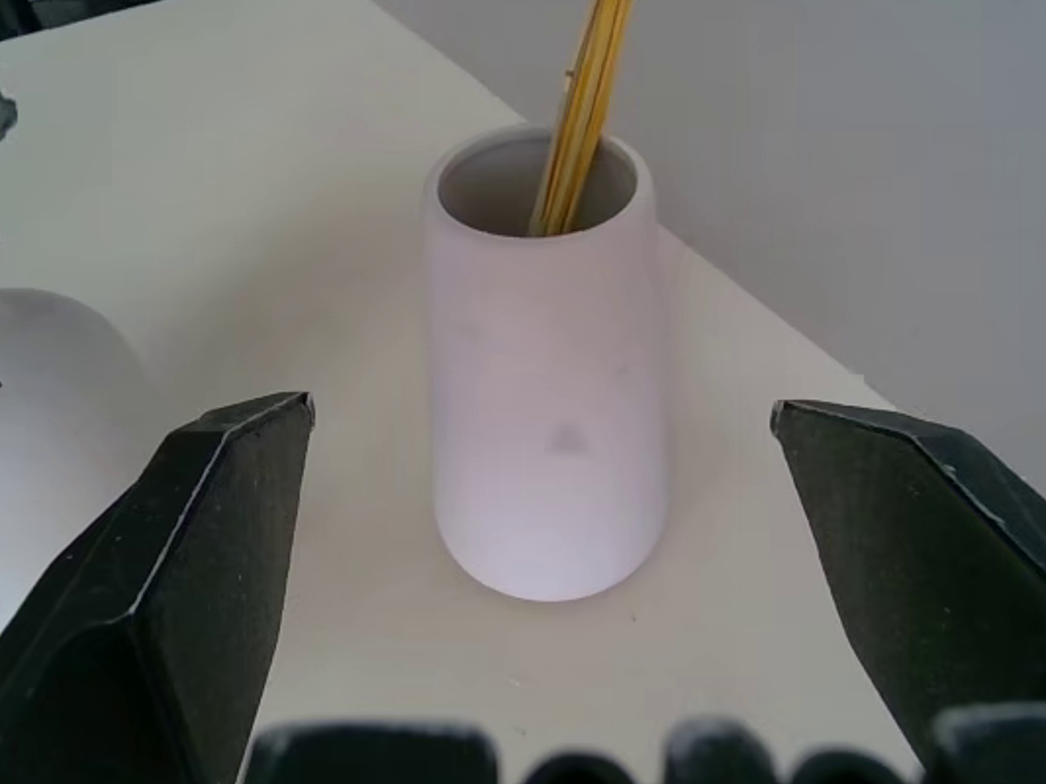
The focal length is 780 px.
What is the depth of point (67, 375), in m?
0.206
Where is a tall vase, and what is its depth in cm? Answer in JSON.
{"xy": [549, 365], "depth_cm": 19.6}
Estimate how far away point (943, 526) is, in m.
0.070
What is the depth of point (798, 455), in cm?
10.0
